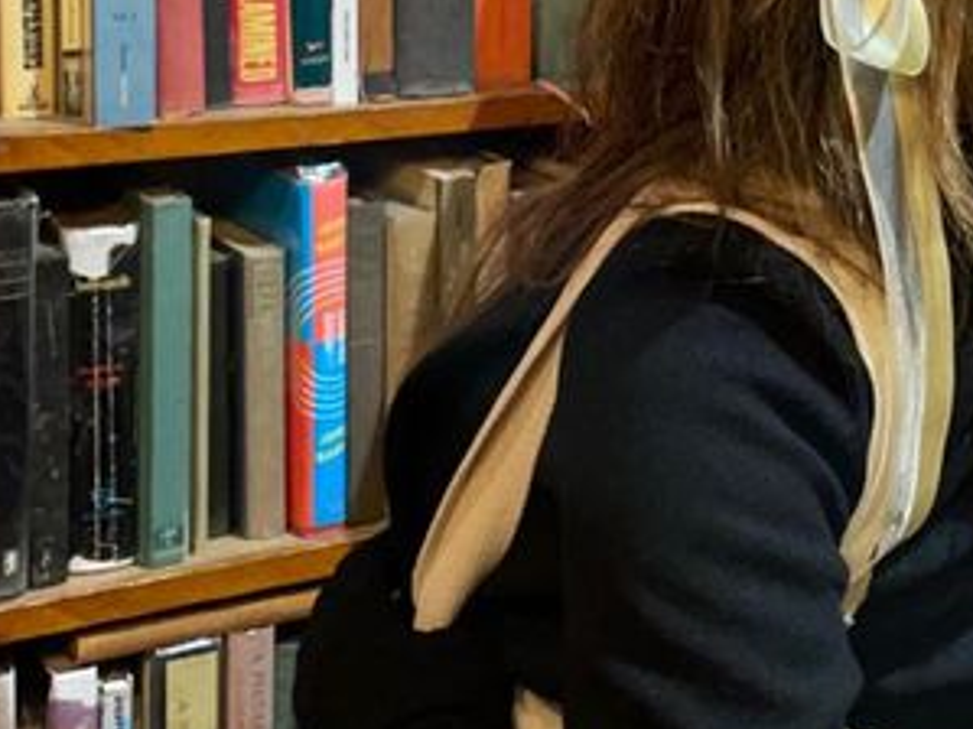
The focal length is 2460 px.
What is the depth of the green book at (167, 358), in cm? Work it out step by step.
Opposite edges: (167, 195), (167, 564)
True span ≈ 23.6 cm
Span in the image = 564 - 195 = 369 px
Distance = focal length * true span / span in the image = 2460 * 23.6 / 369 = 157.3 cm
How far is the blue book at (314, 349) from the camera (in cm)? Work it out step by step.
Opposite edges: (300, 164), (300, 534)
True span ≈ 24.7 cm
Span in the image = 534 - 164 = 370 px
Distance = focal length * true span / span in the image = 2460 * 24.7 / 370 = 164.2 cm
